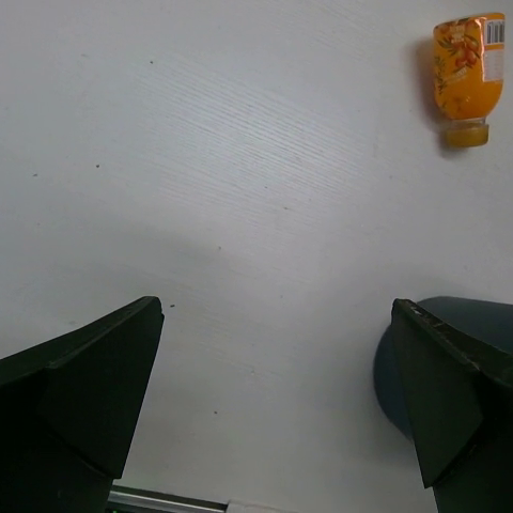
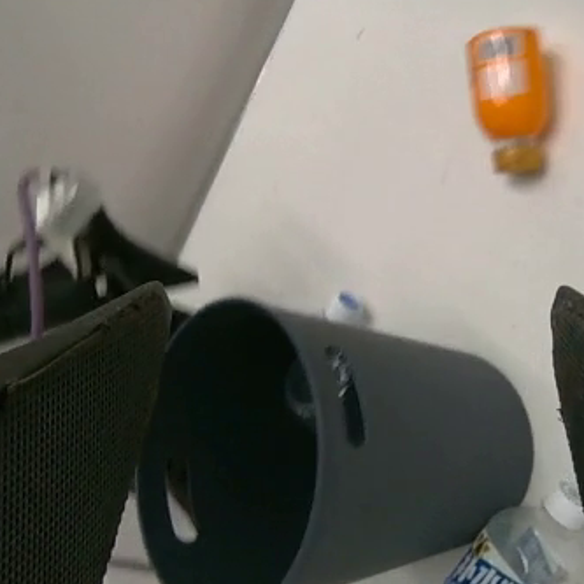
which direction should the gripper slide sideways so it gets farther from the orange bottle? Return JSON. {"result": "left"}
